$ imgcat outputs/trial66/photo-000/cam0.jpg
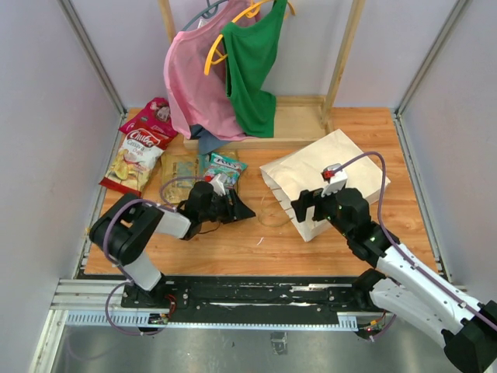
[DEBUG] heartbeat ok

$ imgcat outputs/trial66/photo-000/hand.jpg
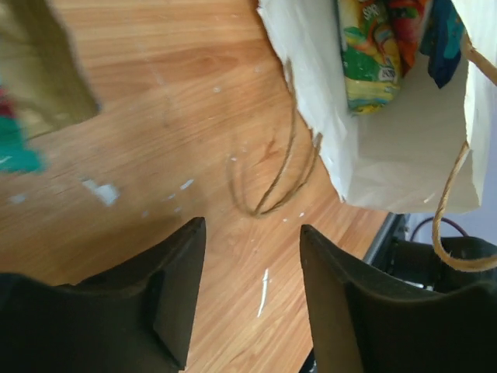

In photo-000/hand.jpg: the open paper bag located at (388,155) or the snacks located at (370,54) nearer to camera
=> The snacks
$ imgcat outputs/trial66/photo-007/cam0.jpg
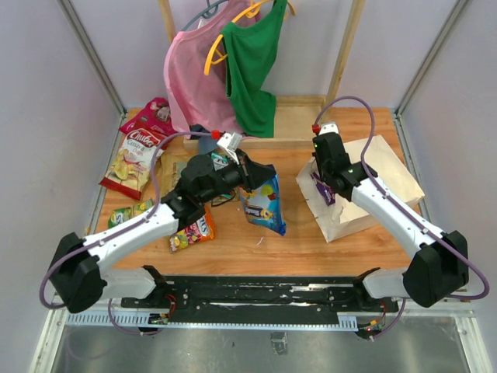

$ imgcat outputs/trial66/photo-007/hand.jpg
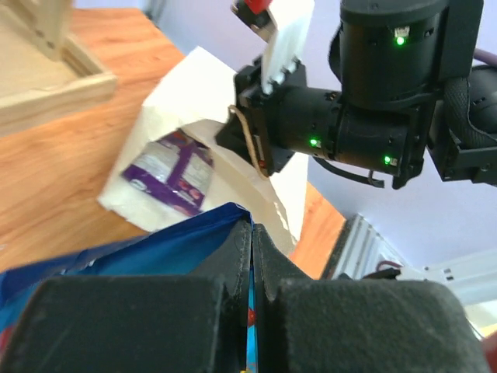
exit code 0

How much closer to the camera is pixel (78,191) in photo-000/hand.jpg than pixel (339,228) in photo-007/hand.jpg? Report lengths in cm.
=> 57.7 cm
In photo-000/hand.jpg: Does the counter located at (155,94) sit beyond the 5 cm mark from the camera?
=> Yes
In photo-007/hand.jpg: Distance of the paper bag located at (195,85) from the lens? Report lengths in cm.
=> 46.1 cm
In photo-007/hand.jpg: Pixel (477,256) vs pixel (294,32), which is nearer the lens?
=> Pixel (294,32)
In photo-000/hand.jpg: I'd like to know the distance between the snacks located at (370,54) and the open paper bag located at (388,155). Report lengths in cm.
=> 10.7 cm
